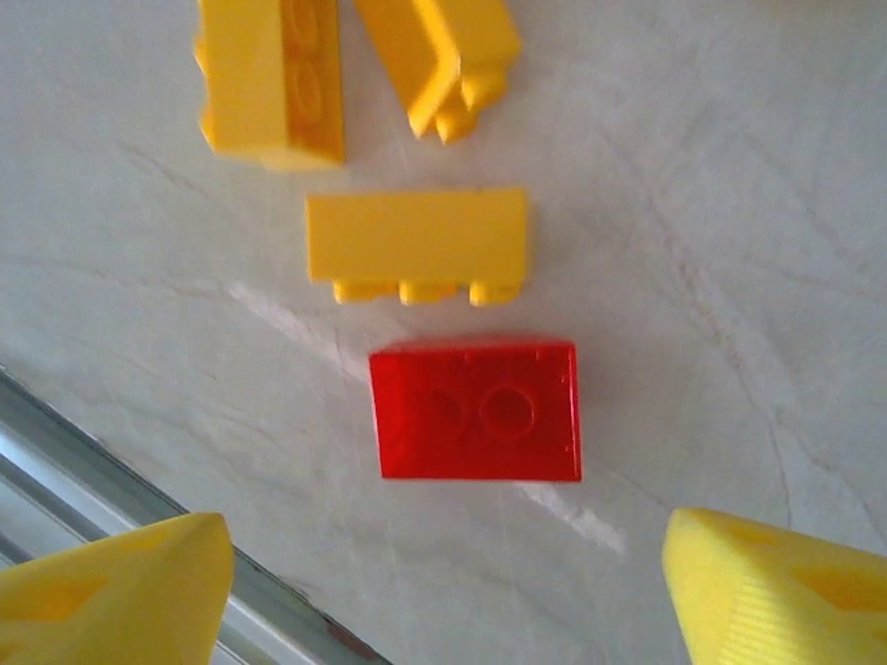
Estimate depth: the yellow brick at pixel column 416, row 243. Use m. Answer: roughly 0.115m
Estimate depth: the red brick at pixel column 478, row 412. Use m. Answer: roughly 0.126m
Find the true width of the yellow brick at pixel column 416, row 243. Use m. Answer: roughly 0.024m
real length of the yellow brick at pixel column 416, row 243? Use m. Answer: roughly 0.048m
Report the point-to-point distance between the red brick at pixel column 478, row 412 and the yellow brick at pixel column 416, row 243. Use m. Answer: roughly 0.041m
